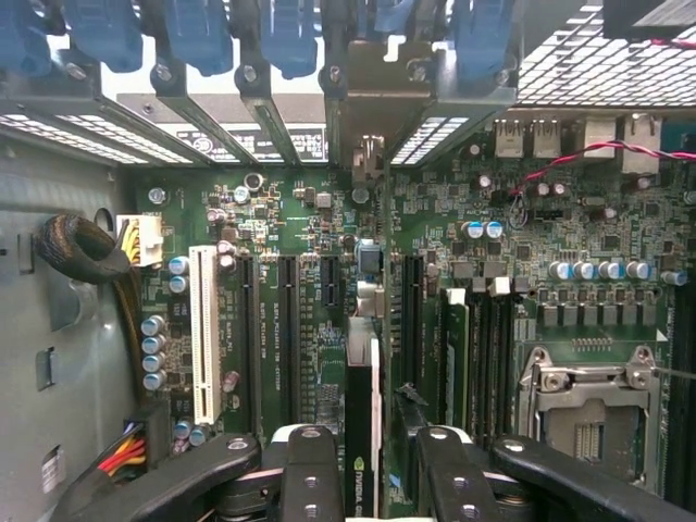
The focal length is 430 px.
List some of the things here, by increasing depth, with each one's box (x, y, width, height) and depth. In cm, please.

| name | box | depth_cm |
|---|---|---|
| blue plastic clip | [165, 0, 69, 76] | 8.8 |
| blue plastic clip | [63, 0, 79, 73] | 8.9 |
| blue plastic clip | [451, 0, 62, 83] | 9.0 |
| blue plastic clip | [261, 0, 57, 79] | 9.1 |
| black sleeved cable | [36, 214, 94, 70] | 15.0 |
| white power connector | [116, 214, 47, 52] | 19.6 |
| white pci slot | [189, 246, 33, 179] | 20.1 |
| blue silver capacitor | [169, 256, 20, 19] | 20.6 |
| blue silver capacitor | [169, 275, 20, 19] | 20.7 |
| blue silver capacitor | [461, 221, 23, 18] | 20.8 |
| blue silver capacitor | [141, 335, 25, 20] | 20.8 |
| blue silver capacitor | [484, 221, 20, 18] | 20.8 |
| blue silver capacitor | [140, 315, 25, 21] | 20.8 |
| blue silver capacitor | [141, 352, 24, 21] | 20.8 |
| blue silver capacitor | [142, 370, 24, 21] | 20.9 |
| blue silver capacitor | [173, 419, 21, 21] | 21.2 |
| blue silver capacitor | [189, 425, 21, 22] | 21.3 |
| green computer motherboard | [136, 133, 560, 384] | 22.0 |

